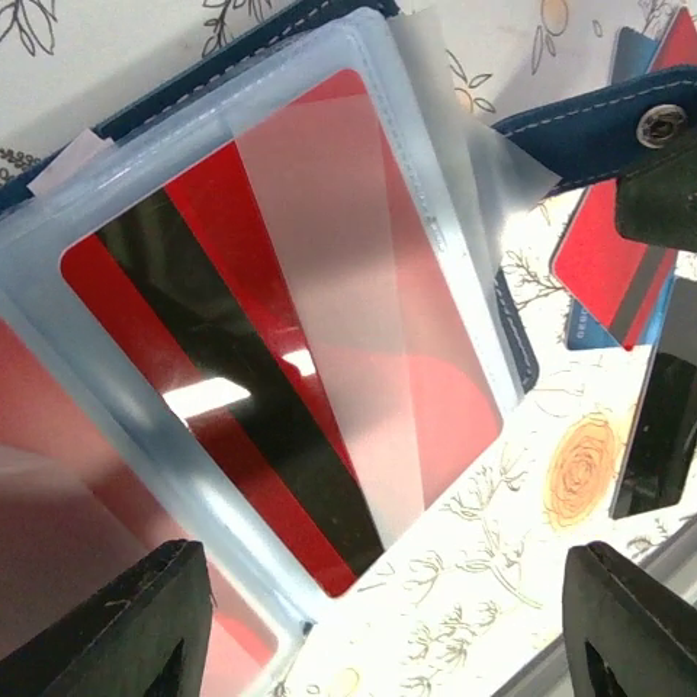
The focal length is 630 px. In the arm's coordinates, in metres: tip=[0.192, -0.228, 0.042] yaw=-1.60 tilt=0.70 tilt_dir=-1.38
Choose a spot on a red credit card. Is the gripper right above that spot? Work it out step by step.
Red credit card: pixel (337, 413)
Going straight down, the gripper lands at: (301, 507)
Offset right in the picture ≈ 0.008 m
Offset up in the picture ≈ 0.016 m
Picture right, in the arm's axes = (cos(yaw), sin(yaw)) = (cos(-1.60), sin(-1.60)) = (-0.029, -1.000)
Picture up, in the arm's axes = (-sin(yaw), cos(yaw)) = (1.000, -0.029)
Move = offset right · picture right + offset up · picture up = 0.008 · (-0.029, -1.000) + 0.016 · (1.000, -0.029) = (0.016, -0.008) m
New position = tip + move = (0.192, -0.228) + (0.016, -0.008) = (0.208, -0.236) m
Length of the move = √(0.016² + (-0.008)²) = 0.018 m
Lined up (within 0.02 m)? 0.018 < 0.02, so yes
